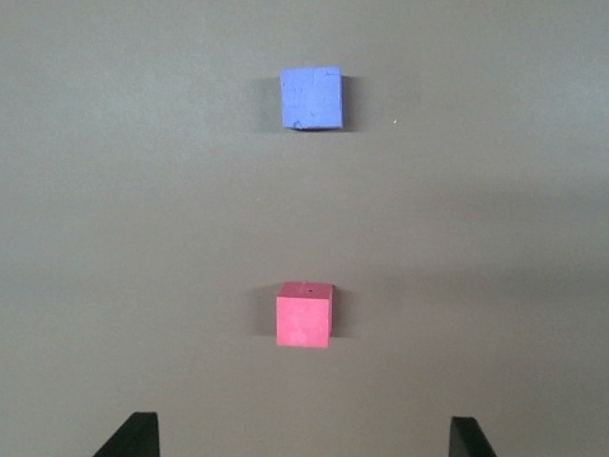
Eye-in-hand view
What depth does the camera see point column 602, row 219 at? The camera is 55.7 cm from point column 602, row 219.
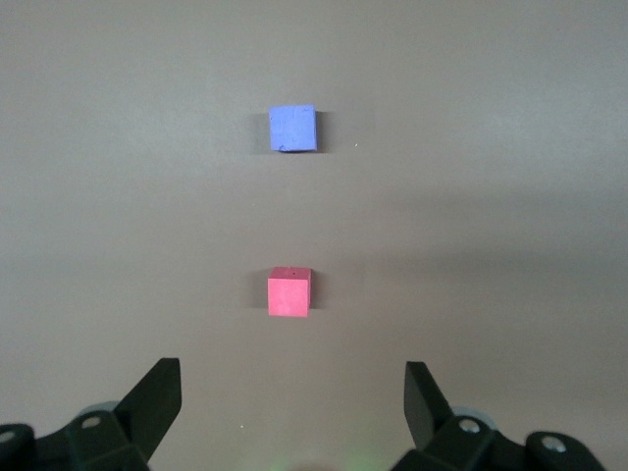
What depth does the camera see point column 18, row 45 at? The camera is 56.7 cm from point column 18, row 45.
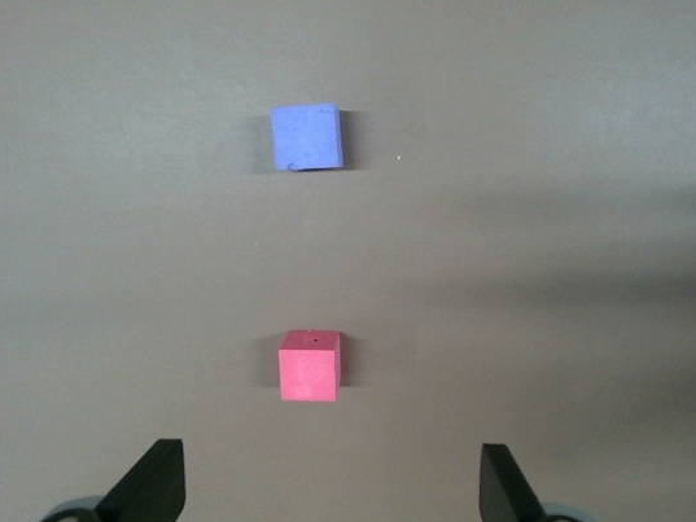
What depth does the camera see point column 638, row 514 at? The camera is 60.4 cm from point column 638, row 514.
